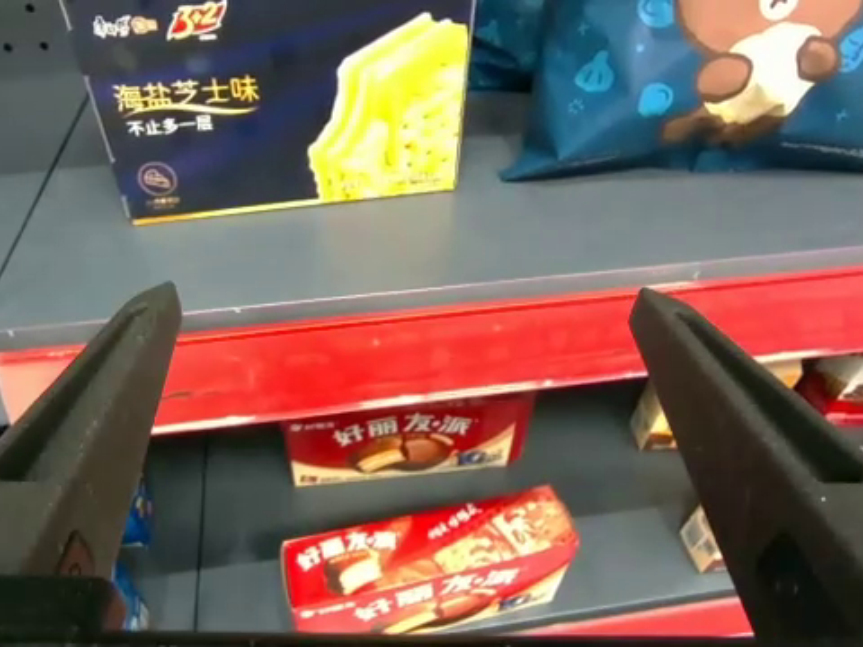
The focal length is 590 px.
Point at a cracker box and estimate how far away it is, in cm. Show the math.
Pixel: (416, 574)
Edge pixels: (291, 601), (577, 540)
Apparent size = sqrt((577 - 291)^2 + (601 - 540)^2) = 292 px
True size ≈ 23.9 cm
Depth = focal length * true size / apparent size = 590 * 23.9 / 292 = 48.3 cm
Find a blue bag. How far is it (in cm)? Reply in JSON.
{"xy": [687, 83], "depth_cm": 26.4}
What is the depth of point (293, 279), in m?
0.25
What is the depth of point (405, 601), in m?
0.47
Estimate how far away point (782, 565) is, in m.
0.08
